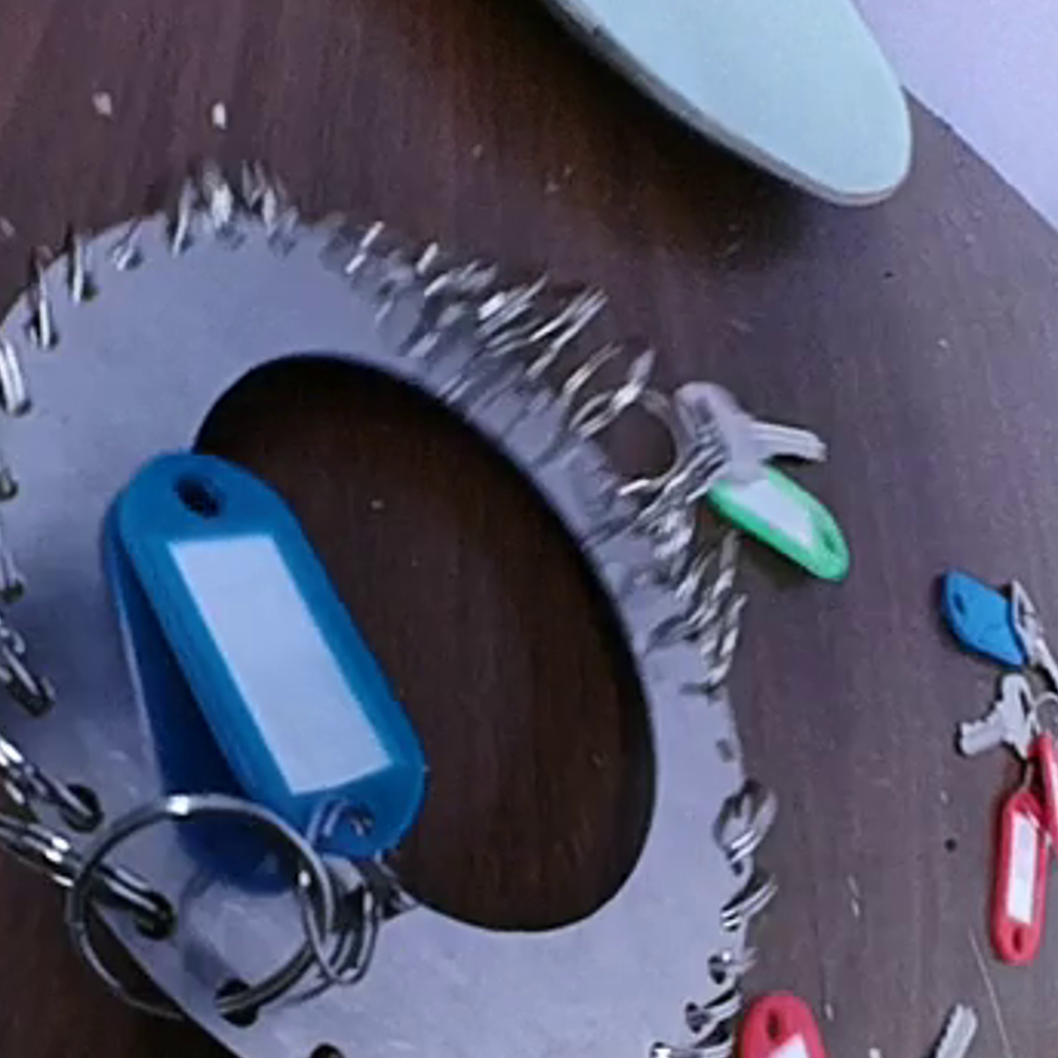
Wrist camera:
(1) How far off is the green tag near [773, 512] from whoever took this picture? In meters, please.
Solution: 0.218 meters.
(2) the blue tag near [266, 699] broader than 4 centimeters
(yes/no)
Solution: No.
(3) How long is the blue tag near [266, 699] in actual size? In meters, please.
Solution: 0.053 meters.
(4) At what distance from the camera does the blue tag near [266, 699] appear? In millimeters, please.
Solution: 120 millimeters.
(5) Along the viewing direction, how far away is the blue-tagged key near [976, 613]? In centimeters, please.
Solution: 26.7 centimeters.
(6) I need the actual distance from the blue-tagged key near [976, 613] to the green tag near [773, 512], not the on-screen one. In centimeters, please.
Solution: 9.7 centimeters.
